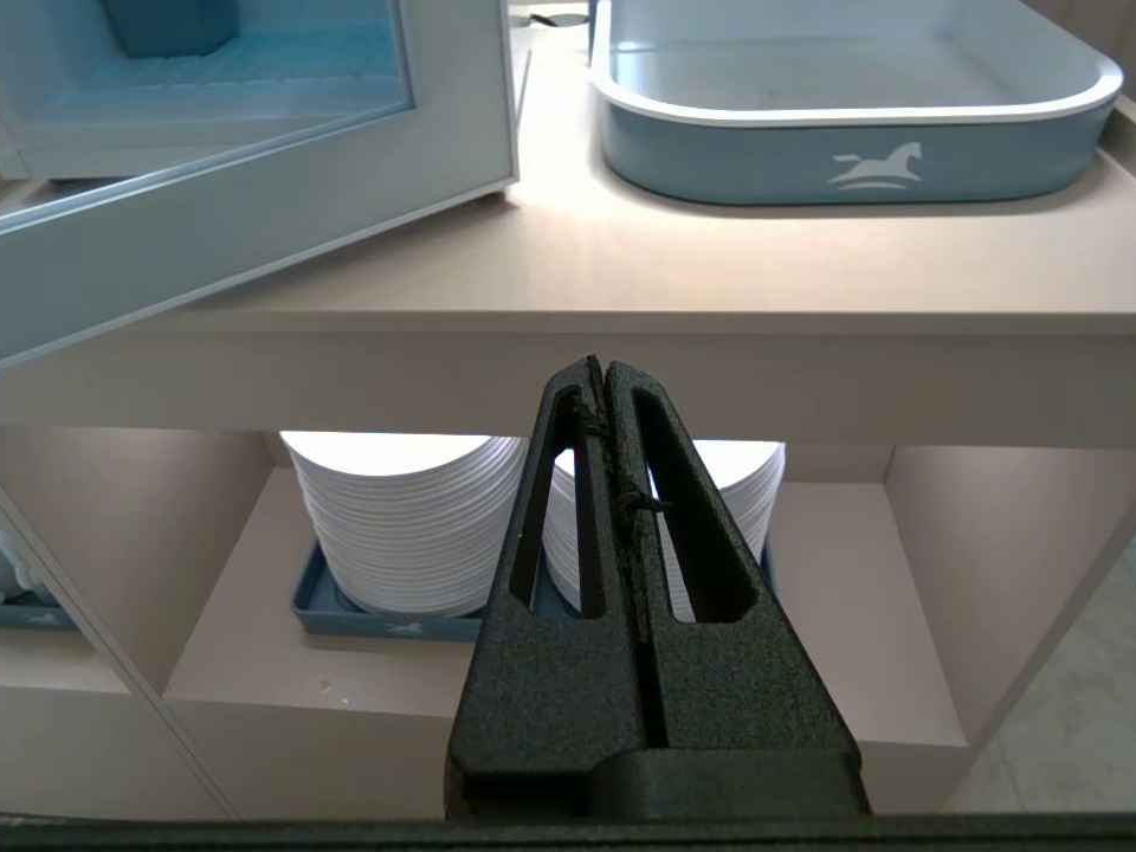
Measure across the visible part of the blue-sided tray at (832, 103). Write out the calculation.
Real size ≈ 31.9 cm
Edge pixels: (594, 103), (1115, 103)
Apparent size = 1115 − 594 = 521 px
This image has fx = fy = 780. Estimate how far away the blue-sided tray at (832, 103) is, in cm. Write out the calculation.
Depth = focal length × real size / apparent size = 780 × 31.9 / 521 = 47.8 cm
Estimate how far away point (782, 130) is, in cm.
46.5
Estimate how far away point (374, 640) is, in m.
0.84
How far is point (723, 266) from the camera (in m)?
0.45
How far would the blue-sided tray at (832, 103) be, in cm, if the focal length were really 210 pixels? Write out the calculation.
Depth = focal length × real size / apparent size = 210 × 31.9 / 521 = 12.9 cm
